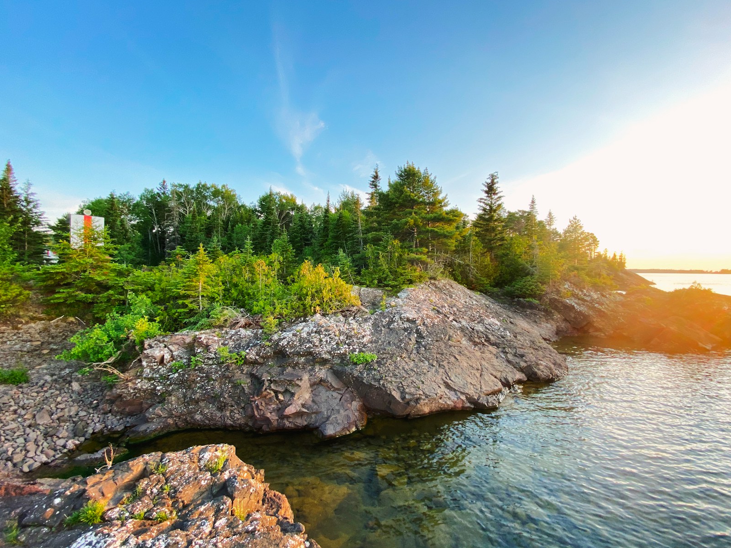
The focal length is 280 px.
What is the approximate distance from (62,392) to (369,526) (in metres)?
12.2

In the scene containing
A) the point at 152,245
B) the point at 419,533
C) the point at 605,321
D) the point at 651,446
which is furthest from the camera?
the point at 152,245

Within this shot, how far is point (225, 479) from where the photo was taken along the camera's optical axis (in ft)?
18.5

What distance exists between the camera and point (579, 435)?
352 inches

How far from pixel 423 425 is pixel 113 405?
35.7 ft

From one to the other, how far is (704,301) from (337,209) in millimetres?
46101

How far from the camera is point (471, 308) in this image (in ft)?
56.4

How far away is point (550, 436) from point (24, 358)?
21.5 m

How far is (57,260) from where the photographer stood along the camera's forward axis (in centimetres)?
1654

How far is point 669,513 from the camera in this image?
6088 mm

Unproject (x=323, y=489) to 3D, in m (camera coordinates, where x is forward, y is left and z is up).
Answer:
(6.82, 1.04, -5.33)

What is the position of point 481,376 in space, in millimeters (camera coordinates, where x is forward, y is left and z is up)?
(11837, -5013, -4399)

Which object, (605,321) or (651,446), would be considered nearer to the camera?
(651,446)

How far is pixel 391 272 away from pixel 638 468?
13.7 metres

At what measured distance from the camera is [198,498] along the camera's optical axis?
5.24 metres

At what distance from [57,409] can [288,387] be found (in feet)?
26.1

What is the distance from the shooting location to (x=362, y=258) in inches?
1013

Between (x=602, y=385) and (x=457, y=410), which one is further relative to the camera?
(x=602, y=385)

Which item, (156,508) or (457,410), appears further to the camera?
(457,410)

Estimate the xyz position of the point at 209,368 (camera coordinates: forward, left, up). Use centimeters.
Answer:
(999, 565, -341)

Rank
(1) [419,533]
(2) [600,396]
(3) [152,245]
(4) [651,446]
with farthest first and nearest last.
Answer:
(3) [152,245] > (2) [600,396] > (4) [651,446] > (1) [419,533]

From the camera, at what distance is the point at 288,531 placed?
494 cm

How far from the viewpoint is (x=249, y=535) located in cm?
452
